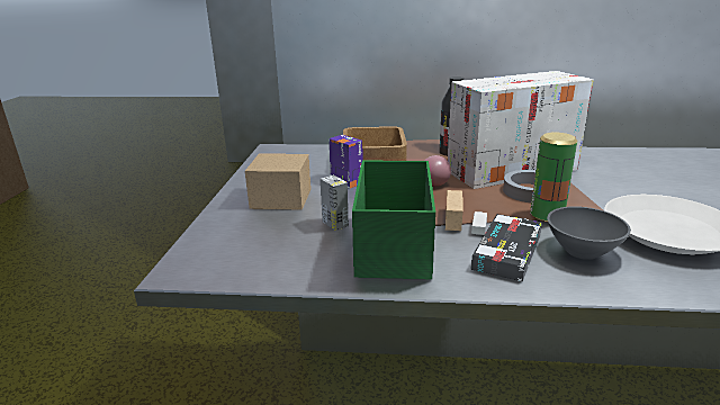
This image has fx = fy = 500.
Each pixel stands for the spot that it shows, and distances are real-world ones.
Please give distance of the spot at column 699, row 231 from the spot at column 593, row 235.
166 mm
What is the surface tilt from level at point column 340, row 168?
90°
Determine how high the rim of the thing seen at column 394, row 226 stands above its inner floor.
94 mm
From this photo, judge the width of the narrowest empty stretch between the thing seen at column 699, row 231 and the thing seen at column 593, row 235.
15 mm
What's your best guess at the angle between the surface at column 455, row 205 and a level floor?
2°
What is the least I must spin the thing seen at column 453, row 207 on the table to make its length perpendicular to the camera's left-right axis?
11°
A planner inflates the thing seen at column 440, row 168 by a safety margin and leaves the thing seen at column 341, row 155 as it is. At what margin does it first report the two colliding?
108 mm
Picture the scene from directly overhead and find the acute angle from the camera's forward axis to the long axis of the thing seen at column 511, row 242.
28°
